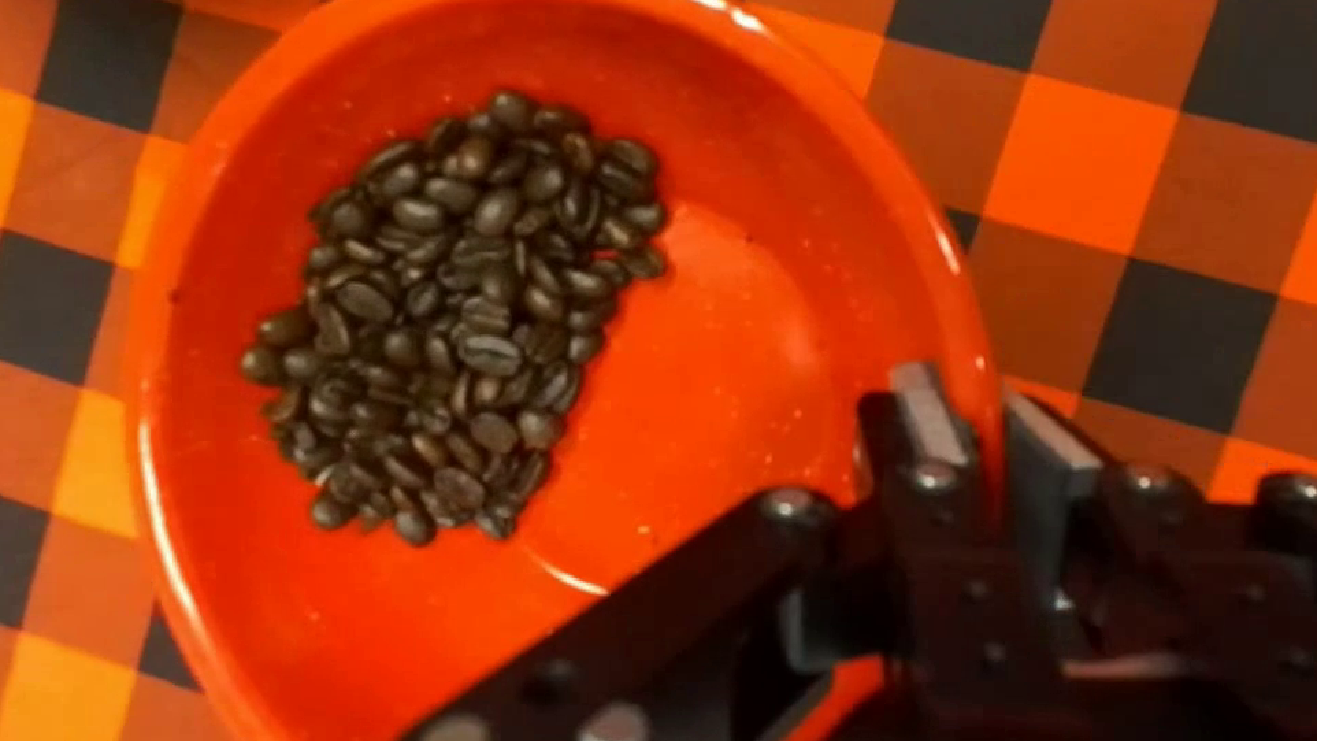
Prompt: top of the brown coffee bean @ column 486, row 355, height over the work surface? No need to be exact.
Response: 9cm

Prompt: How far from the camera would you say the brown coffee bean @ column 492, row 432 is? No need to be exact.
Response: 21cm

